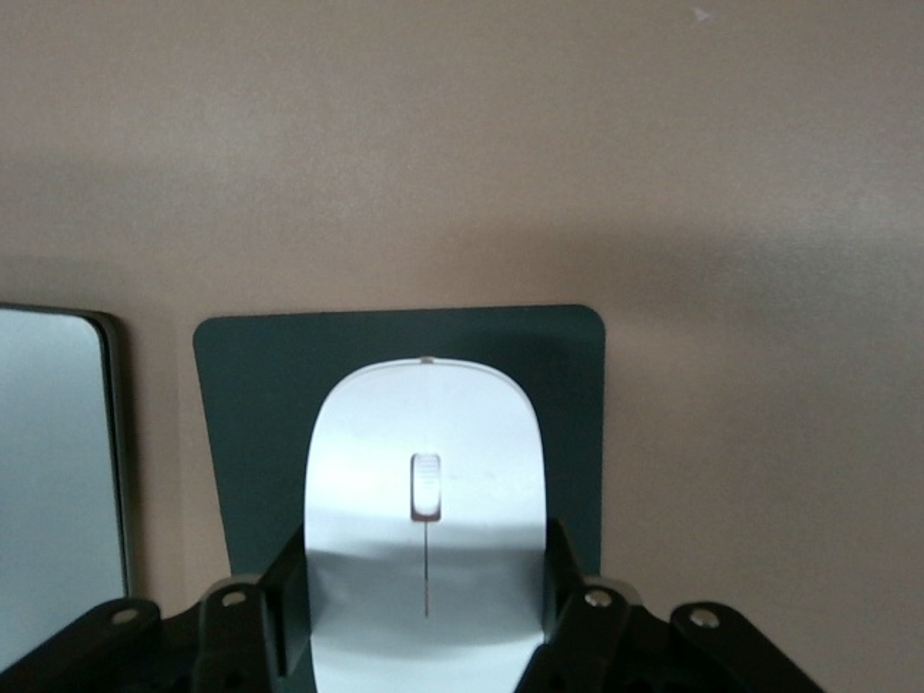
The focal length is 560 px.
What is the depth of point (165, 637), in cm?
10.7
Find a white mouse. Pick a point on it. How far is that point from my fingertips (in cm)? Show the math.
Where the fingertips would meet: pixel (431, 564), depth ≈ 16.4 cm
White mouse: pixel (425, 484), depth ≈ 13.4 cm
Forward = object depth − fingertip depth = 13.4 − 16.4 = -3.0 cm
Right of the fingertips ≈ 0.0 cm
Down from the fingertips ≈ -3.1 cm
Straight-line distance = √(forward² + right² + down²) = √((-3.0)² + 0.0² + (-3.1)²) = 4.3 cm
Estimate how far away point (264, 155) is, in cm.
20.6
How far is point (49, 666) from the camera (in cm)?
9.2
